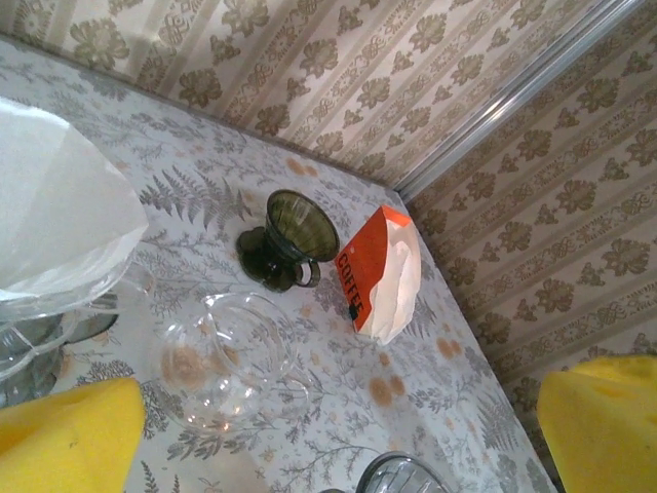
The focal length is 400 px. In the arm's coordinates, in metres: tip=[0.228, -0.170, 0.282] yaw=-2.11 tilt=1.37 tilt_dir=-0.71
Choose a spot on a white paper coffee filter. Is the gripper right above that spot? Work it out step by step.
White paper coffee filter: pixel (56, 211)
Going straight down, the gripper lands: below the image
Offset right in the image ≈ -0.091 m
Offset up in the image ≈ 0.119 m
Image right, in the arm's axes = (cos(yaw), sin(yaw)) = (cos(-2.11), sin(-2.11)) = (-0.513, -0.858)
Image up, in the arm's axes = (-sin(yaw), cos(yaw)) = (0.858, -0.513)
Move = offset right × image right + offset up × image up = -0.091 × (-0.513, -0.858) + 0.119 × (0.858, -0.513) = (0.149, 0.017) m
Target = tip + move = (0.228, -0.170) + (0.149, 0.017) = (0.377, -0.153) m
Length of the move = √(0.149² + 0.017²) = 0.150 m
Lined up (within 0.02 m)? 0.150 ≥ 0.02, so no
